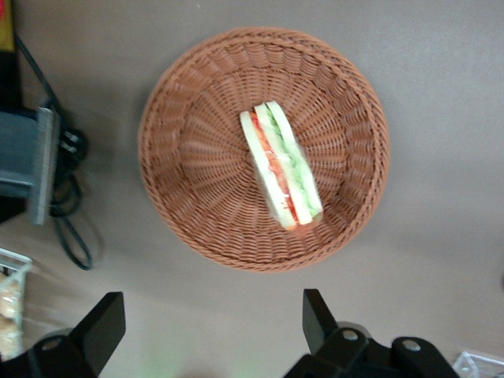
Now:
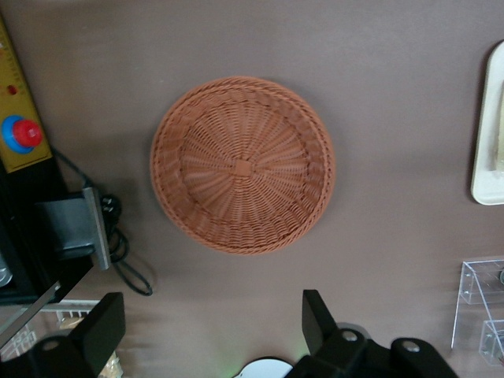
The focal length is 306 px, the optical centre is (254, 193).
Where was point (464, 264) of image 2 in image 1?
[463, 354]
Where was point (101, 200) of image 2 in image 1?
[63, 132]
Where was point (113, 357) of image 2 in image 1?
[14, 328]
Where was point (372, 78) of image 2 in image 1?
[462, 106]
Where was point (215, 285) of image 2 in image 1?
[171, 284]
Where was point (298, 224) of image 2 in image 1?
[304, 251]
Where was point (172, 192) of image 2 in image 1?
[160, 156]
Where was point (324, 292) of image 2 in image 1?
[295, 333]
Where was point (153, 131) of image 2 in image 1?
[163, 68]
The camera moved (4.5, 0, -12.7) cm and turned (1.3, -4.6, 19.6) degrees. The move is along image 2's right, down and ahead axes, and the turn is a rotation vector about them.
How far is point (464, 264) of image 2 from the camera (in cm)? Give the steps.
In image 1: (463, 354)
Lens distortion: small
Without the rotation = (463, 354) rotated by (-1.3, 4.6, -19.6) degrees = (551, 284)
Disparity in x = 551 - 464 = 87 px
Pixels from centre = 551 - 254 = 297 px
Depth = (focal length × move right - pixels from centre × move ahead) / disparity = (306 × 4.5 - 297 × (-12.7)) / 87 = (1377 - (-3771.9)) / 87 = 5148.9 / 87 = 59.2 cm
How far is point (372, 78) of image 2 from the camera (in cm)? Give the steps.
In image 1: (462, 106)
Lens distortion: small
Without the rotation = (462, 106) rotated by (-1.3, 4.6, -19.6) degrees = (454, 37)
Disparity in x = 454 - 372 = 82 px
Pixels from centre = 454 - 254 = 200 px
Depth = (focal length × move right - pixels from centre × move ahead) / disparity = (306 × 4.5 - 200 × (-12.7)) / 82 = (1377 - (-2540)) / 82 = 3917 / 82 = 47.8 cm
